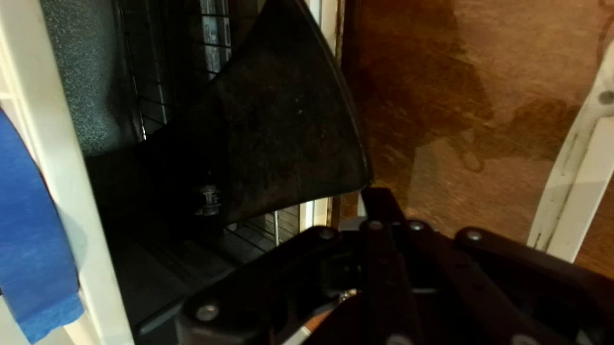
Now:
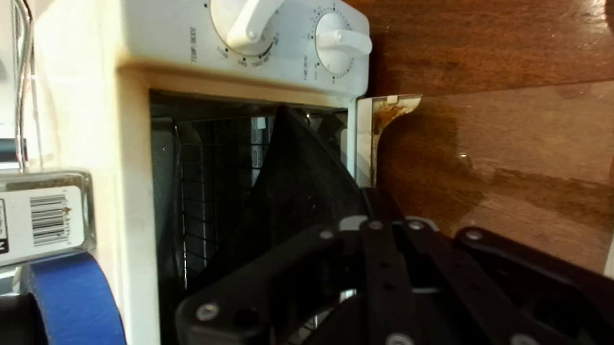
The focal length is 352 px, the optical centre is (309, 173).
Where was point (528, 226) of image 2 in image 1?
[505, 83]
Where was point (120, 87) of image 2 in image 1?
out of view
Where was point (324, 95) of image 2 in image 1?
out of view
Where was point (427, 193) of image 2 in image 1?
[401, 47]
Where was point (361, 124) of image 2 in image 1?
out of view
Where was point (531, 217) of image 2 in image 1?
[510, 72]
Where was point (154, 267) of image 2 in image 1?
[69, 114]
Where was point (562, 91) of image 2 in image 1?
out of view
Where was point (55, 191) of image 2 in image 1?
out of view
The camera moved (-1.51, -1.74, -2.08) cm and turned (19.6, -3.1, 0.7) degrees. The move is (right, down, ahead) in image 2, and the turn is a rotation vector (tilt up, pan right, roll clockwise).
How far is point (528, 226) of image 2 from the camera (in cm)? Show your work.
In image 1: (505, 83)
Lens distortion: small
Without the rotation = (505, 83) rotated by (-19.6, 3.1, -0.7) degrees = (524, 202)
Disparity in y = 202 − 226 = -24 px
Pixels from centre = 202 − 173 = 29 px
Depth = (focal length × move down − pixels from centre × move ahead) / disparity = (352 × (-1.74) − 29 × (-2.08)) / (-24) = (-612.48 − (-60.32)) / (-24) = -552.16 / (-24) = 23.0 cm
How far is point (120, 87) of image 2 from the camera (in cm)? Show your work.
In image 1: out of view, so can't triangulate
Depth ≈ 15.1 cm
